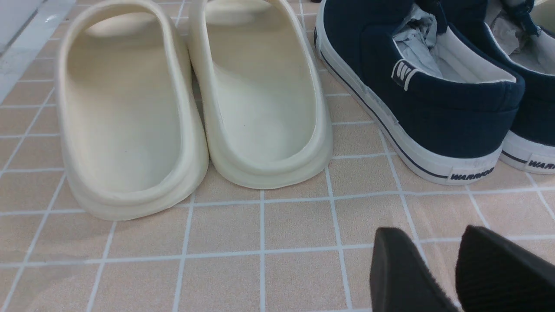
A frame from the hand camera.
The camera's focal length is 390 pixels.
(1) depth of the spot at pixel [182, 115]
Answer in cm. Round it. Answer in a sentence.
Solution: In this image, the depth of the spot at pixel [182, 115] is roughly 27 cm.
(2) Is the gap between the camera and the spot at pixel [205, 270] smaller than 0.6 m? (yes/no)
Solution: Yes.
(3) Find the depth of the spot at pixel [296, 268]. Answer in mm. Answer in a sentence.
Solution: The spot at pixel [296, 268] lies at roughly 230 mm from the camera.
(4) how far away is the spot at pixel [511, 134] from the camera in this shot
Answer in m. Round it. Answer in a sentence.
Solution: The camera sees the spot at pixel [511, 134] at a depth of 0.28 m.
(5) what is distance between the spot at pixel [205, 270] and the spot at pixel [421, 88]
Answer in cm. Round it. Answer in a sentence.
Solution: The 3D distance between the spot at pixel [205, 270] and the spot at pixel [421, 88] comes to 18 cm.
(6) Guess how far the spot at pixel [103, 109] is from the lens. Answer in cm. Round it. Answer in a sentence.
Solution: In camera coordinates, the spot at pixel [103, 109] has a depth of 30 cm.
